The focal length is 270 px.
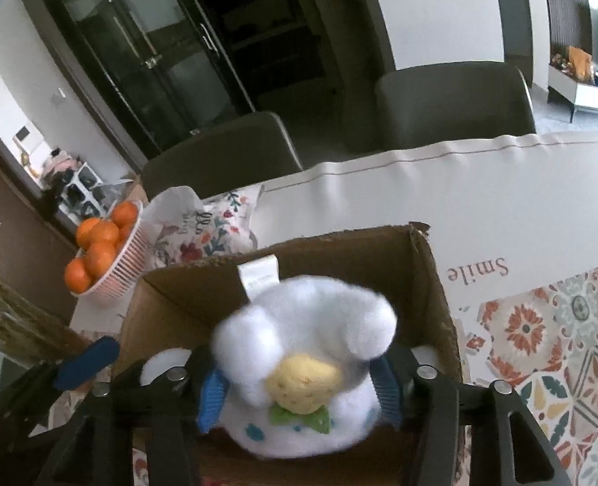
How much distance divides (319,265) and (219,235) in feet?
0.732

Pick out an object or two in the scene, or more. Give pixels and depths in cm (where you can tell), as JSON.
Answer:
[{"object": "white plush toy", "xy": [308, 343], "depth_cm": 8.9}, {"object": "dried flower vase", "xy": [9, 316]}]

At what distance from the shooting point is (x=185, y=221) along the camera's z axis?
39.8 centimetres

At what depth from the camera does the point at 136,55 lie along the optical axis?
3.207 feet

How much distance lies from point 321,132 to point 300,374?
1.881m

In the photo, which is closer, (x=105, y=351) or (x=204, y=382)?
(x=204, y=382)

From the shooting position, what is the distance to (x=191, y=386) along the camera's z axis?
0.073 m

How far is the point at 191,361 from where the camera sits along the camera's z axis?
0.085 meters

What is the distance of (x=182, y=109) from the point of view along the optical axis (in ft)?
4.188

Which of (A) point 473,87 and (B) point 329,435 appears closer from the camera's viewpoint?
(B) point 329,435

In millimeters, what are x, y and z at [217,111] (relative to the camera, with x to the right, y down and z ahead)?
(-437, -711, 1299)

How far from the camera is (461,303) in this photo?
25.0 cm

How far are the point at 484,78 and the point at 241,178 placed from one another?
54.2 cm

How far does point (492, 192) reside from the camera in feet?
1.038

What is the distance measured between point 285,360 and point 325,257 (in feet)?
0.329

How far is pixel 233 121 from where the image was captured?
47.6 centimetres

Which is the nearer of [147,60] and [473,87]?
[473,87]

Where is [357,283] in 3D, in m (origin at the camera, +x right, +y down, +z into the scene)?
(0.044, 0.030, 0.201)
